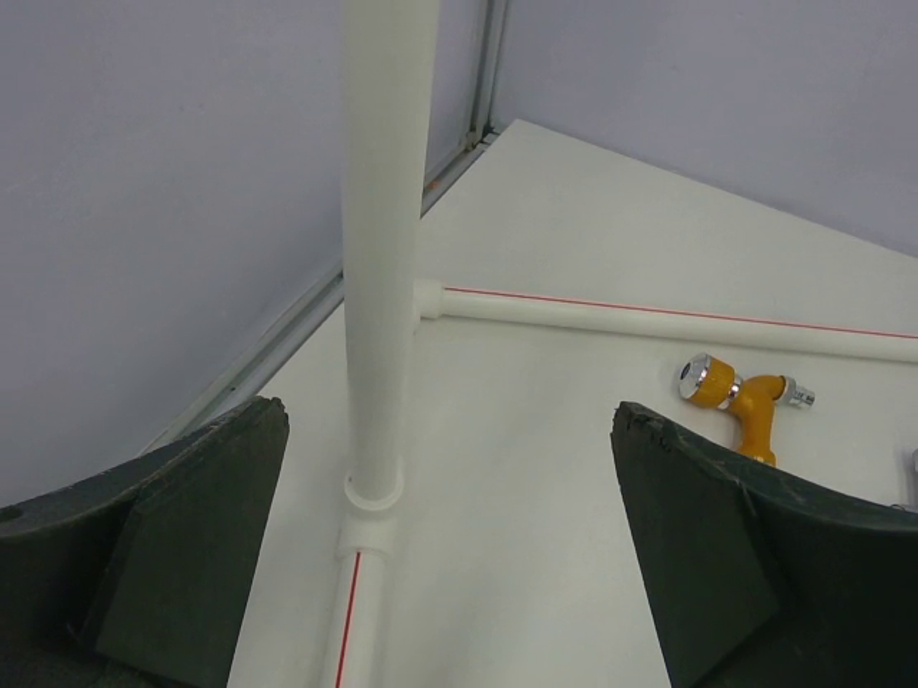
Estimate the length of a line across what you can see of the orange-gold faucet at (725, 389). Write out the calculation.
Actual size ≈ 7.2 cm
Edge pixels: (686, 365), (772, 419)
Apparent size = sqrt((772 - 686)^2 + (419 - 365)^2) = 102 px
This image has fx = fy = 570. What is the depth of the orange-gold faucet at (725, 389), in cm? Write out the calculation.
Depth = focal length * actual size / apparent size = 570 * 7.2 / 102 = 40.2 cm
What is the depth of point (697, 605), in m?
0.10
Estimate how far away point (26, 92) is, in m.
0.25
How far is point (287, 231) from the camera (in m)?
0.47
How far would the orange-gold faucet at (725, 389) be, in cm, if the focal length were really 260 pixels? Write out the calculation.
Depth = focal length * actual size / apparent size = 260 * 7.2 / 102 = 18.4 cm
